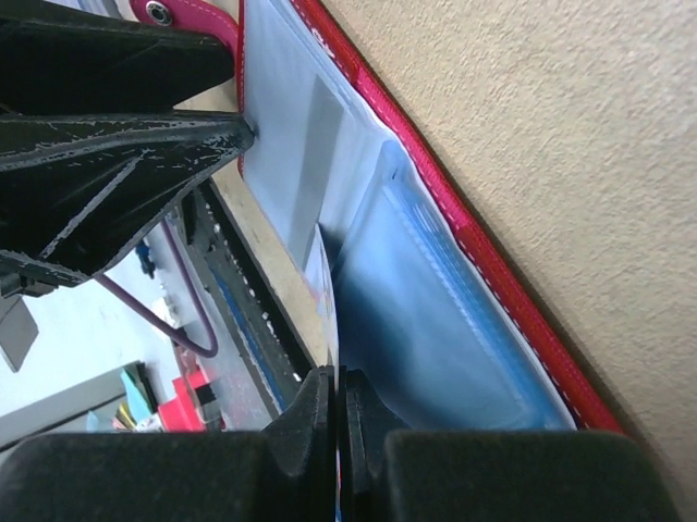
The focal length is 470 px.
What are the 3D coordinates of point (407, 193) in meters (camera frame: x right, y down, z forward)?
(0.013, -0.015, 0.102)

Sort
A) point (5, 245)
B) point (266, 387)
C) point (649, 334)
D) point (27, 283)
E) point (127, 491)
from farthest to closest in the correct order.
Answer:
point (266, 387) > point (27, 283) > point (5, 245) > point (649, 334) > point (127, 491)

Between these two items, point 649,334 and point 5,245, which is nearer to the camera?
point 649,334

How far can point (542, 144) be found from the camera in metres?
0.075

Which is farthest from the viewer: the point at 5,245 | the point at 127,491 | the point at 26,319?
the point at 26,319

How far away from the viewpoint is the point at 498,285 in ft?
0.294

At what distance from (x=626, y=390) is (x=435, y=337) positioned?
0.133ft

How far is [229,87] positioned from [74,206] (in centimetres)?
7.7

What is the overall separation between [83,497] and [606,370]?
0.079 metres

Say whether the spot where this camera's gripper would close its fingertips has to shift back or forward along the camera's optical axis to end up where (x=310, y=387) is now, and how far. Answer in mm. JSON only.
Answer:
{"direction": "back", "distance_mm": 37}

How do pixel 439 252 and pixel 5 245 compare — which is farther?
pixel 5 245

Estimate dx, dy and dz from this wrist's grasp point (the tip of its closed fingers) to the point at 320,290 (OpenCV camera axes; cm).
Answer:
(-0.7, -1.8, 2.2)

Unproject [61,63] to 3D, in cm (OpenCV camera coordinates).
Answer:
(-9.6, -6.6, 15.8)

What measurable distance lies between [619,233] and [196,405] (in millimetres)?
837

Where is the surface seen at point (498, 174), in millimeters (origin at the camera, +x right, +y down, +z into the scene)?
(27, -16, 86)

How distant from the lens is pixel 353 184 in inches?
4.81

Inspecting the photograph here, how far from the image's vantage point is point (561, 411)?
3.29 inches

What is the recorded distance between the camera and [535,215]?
0.269ft

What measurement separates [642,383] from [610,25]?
0.054m

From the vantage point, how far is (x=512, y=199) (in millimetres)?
85

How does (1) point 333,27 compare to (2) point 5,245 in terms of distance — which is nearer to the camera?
(1) point 333,27

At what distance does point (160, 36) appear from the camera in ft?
0.527

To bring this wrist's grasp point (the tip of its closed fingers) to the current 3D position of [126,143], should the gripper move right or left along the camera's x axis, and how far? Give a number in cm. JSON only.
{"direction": "left", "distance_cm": 6.4}

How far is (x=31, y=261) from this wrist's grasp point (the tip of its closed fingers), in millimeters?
106

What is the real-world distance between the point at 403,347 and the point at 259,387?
25.0 cm

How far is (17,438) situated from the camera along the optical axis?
2440mm

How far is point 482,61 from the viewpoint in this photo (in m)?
0.080
